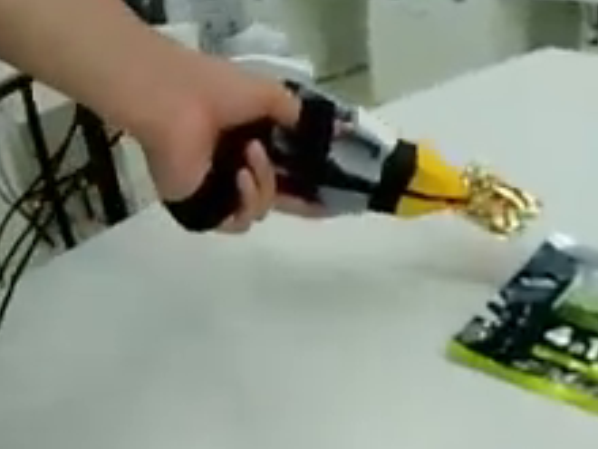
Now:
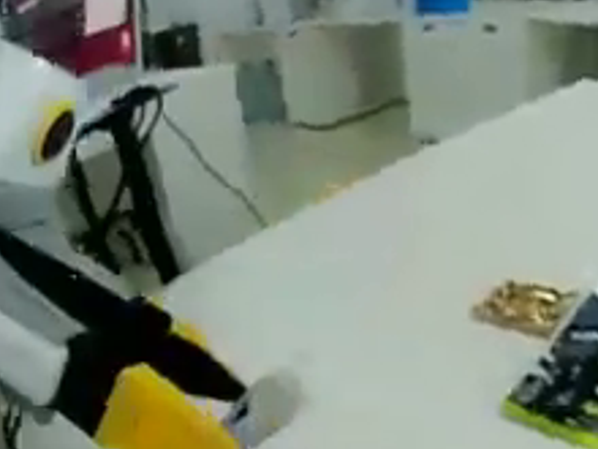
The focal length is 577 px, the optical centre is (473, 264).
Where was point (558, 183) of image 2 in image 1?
[516, 141]
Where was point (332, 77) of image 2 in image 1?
[297, 40]
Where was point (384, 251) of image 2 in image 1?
hidden
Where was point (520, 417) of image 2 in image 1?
[465, 359]
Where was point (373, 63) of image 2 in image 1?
[339, 29]
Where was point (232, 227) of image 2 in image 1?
hidden
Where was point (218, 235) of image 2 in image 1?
hidden
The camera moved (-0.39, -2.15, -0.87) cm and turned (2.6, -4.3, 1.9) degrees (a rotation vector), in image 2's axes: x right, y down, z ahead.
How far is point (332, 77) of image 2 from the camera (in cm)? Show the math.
In image 1: (297, 40)
Lens distortion: too large to triangulate
Depth ~ 370.9 cm
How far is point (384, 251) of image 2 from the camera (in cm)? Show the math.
In image 1: hidden, so can't triangulate
Depth ~ 55.0 cm
